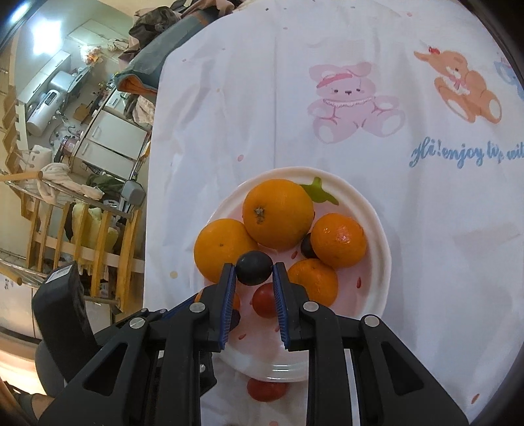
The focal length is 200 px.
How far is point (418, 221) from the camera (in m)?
0.115
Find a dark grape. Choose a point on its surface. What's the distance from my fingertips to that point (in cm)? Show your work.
Where the fingertips would meet: at (255, 273), depth ≈ 12.9 cm
Dark grape: at (254, 265), depth ≈ 11.8 cm
Forward = object depth - fingertip depth = 11.8 - 12.9 = -1.1 cm
Right of the fingertips ≈ -0.1 cm
Down from the fingertips ≈ -0.8 cm
Distance = √(forward² + right² + down²) = √((-1.1)² + (-0.1)² + (-0.8)²) = 1.4 cm
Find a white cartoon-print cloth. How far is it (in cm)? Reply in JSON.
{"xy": [426, 229], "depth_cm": 10.9}
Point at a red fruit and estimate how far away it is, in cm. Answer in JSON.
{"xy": [267, 390], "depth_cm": 12.8}
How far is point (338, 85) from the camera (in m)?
0.196
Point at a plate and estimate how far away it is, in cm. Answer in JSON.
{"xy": [377, 295], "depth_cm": 11.3}
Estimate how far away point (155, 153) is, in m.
0.350
